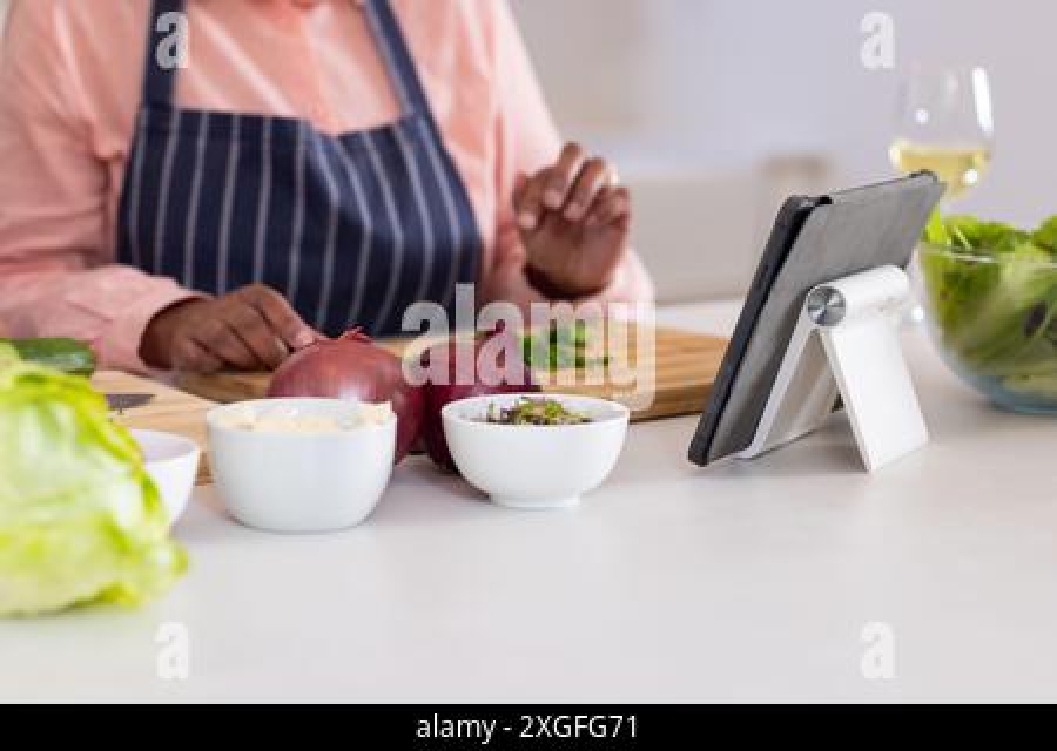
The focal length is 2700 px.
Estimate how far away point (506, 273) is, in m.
2.34
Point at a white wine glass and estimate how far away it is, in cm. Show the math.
Location: (945, 127)
Endpoints: (943, 69), (950, 200)
Size in pixels = √((950 - 943)² + (200 - 69)²) = 131 px
True size ≈ 10.7 cm
Depth = focal length · true size / size in pixels = 2700 · 10.7 / 131 = 220.5 cm
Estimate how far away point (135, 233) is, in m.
2.22
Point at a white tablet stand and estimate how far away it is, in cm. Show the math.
Location: (849, 369)
Endpoints: (867, 470), (872, 271)
Size in pixels = √((872 - 867)² + (470 - 271)²) = 199 px
True size ≈ 12.5 cm
Depth = focal length · true size / size in pixels = 2700 · 12.5 / 199 = 169.6 cm
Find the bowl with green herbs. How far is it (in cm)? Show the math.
Location: (534, 447)
Endpoints: (449, 444), (623, 444)
Size in pixels = 623 - 449 = 174 px
True size ≈ 10.1 cm
Depth = focal length · true size / size in pixels = 2700 · 10.1 / 174 = 156.7 cm
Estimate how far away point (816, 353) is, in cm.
168.6
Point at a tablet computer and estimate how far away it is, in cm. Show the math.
Location: (790, 282)
Endpoints: (689, 454), (924, 172)
Size in pixels = √((924 - 689)² + (454 - 172)²) = 367 px
True size ≈ 22.3 cm
Depth = focal length · true size / size in pixels = 2700 · 22.3 / 367 = 164.1 cm
